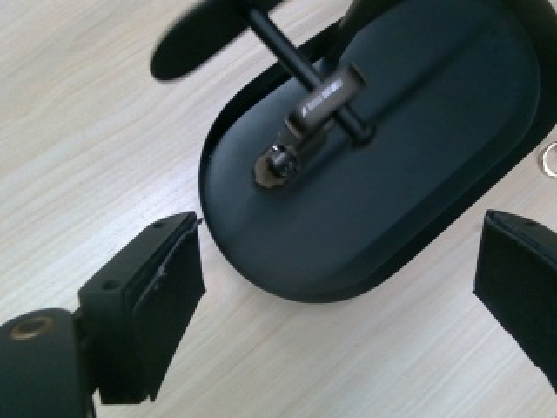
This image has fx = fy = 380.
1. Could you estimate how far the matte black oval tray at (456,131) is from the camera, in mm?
278 millimeters
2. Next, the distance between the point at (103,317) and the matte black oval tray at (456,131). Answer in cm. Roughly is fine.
28 centimeters
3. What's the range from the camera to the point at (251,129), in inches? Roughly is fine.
10 inches
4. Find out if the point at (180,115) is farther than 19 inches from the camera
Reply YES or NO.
NO
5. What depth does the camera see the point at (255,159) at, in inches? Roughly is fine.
10 inches
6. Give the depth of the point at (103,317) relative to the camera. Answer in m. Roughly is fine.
0.07 meters
